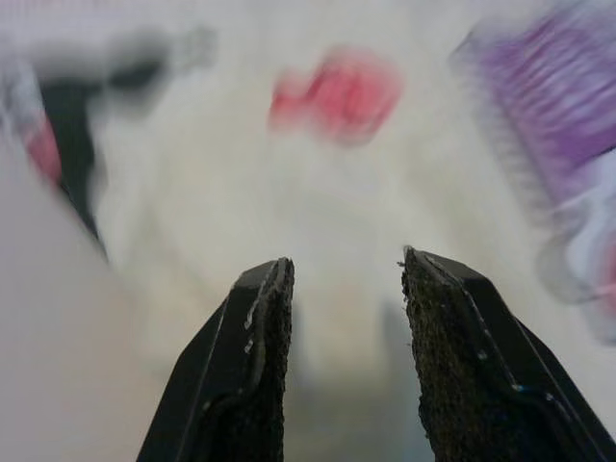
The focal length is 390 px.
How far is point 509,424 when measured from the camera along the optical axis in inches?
2.37

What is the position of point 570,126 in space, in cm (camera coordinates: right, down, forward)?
(12.6, -5.0, 19.0)

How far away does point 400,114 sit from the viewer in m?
0.206

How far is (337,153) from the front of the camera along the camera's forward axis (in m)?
0.195

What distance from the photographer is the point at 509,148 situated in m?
0.191

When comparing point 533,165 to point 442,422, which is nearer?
point 442,422

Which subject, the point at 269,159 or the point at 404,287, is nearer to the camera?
the point at 404,287

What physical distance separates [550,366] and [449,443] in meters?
0.026

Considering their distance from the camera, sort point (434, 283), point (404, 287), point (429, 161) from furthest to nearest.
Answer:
point (429, 161)
point (404, 287)
point (434, 283)

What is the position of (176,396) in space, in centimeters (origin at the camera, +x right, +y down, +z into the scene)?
(-2.1, 2.6, 6.3)

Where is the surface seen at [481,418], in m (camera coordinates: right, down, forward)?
(0.029, 0.031, 0.066)

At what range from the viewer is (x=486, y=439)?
0.065 m

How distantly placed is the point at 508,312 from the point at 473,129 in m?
0.153

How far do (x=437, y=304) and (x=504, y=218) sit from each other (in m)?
0.110

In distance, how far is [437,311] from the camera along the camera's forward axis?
0.082m

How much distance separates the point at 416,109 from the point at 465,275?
5.89 inches

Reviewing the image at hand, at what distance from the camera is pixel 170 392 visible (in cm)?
6.4

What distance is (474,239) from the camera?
0.548 ft

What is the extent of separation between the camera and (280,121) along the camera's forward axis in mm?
208

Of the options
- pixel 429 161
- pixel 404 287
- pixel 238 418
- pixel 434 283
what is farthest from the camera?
pixel 429 161

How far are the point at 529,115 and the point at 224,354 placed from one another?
7.80 inches

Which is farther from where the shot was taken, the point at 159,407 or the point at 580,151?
the point at 580,151
